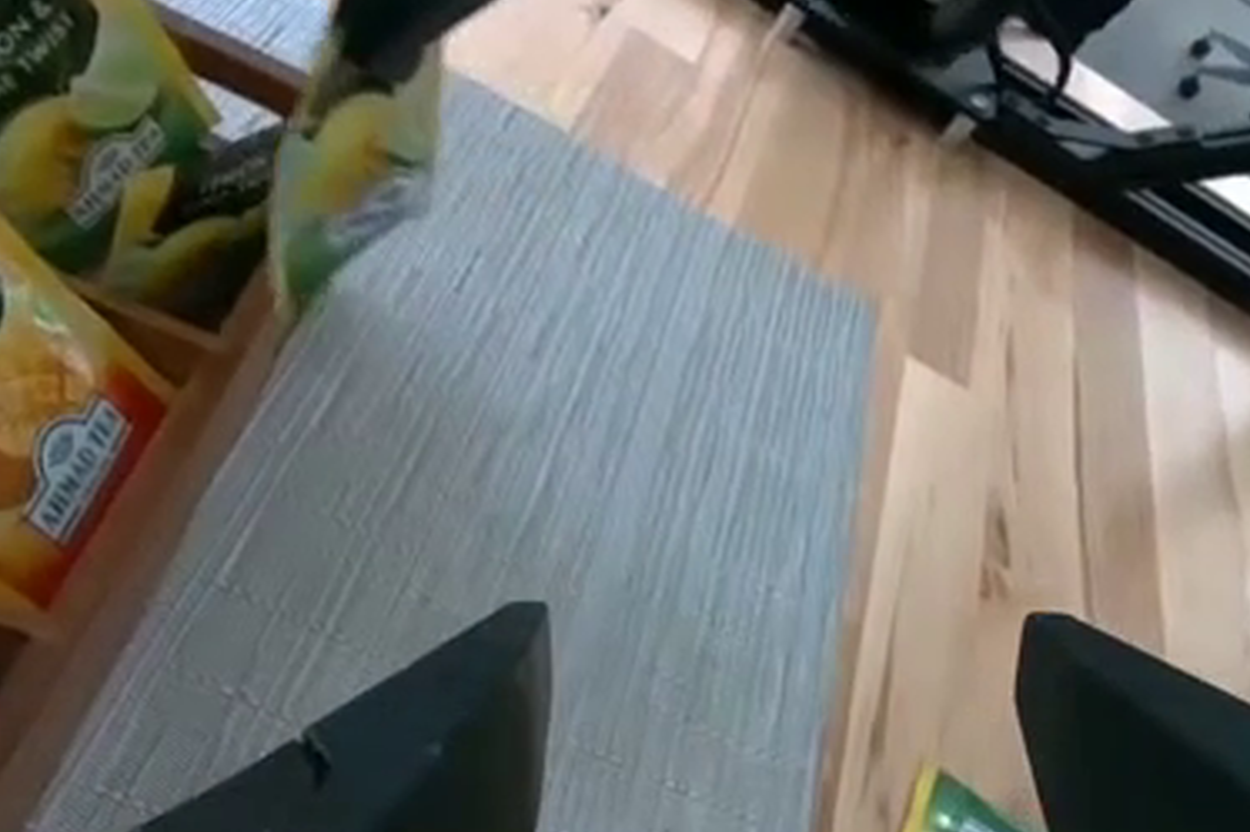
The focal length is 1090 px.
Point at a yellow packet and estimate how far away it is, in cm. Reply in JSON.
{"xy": [45, 95], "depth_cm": 24.2}
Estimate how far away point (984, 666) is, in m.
0.379
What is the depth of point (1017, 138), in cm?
60.0
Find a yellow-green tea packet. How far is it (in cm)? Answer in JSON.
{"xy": [362, 131], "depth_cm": 22.9}
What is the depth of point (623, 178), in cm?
43.9
